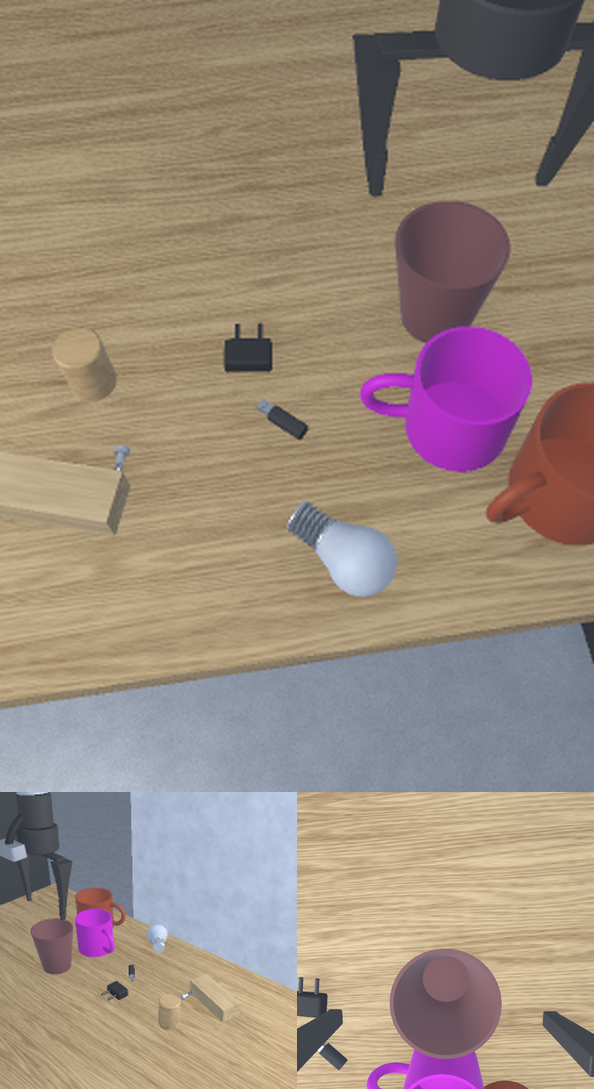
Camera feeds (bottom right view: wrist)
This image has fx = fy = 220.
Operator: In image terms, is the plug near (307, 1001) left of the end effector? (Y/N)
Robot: Y
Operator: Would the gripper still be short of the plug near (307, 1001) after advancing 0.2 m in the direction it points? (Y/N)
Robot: N
